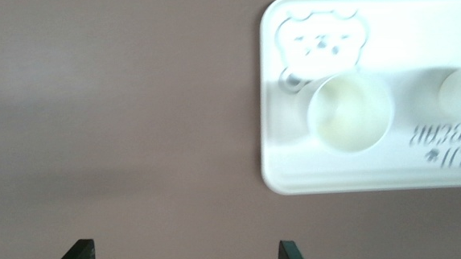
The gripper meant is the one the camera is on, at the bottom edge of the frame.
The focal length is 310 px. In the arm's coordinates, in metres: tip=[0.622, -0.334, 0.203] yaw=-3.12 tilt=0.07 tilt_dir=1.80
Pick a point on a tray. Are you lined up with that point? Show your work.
Tray: at (397, 22)
Spot straight below the gripper: (194, 163)
Offset right in the image: about 0.228 m
Offset up in the image: about 0.158 m
Image right, in the arm's axes = (cos(yaw), sin(yaw)) = (cos(-3.12), sin(-3.12)) = (-1.000, -0.022)
Image up, in the arm's axes = (-sin(yaw), cos(yaw)) = (0.022, -1.000)
Move = offset right * image right + offset up * image up = 0.228 * (-1.000, -0.022) + 0.158 * (0.022, -1.000) = (-0.225, -0.163) m
Goal = tip + move = (0.622, -0.334) + (-0.225, -0.163) = (0.397, -0.497) m
Distance to move = sqrt((-0.225)^2 + (-0.163)^2) = 0.278 m
Lined up (within 0.02 m)? 0.278 >= 0.02, so no
